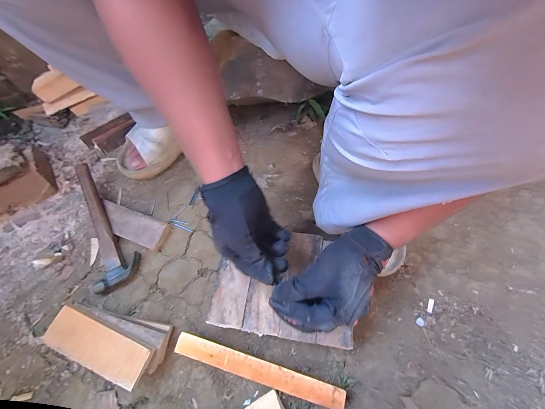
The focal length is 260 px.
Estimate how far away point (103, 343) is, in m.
0.406
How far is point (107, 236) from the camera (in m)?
0.505
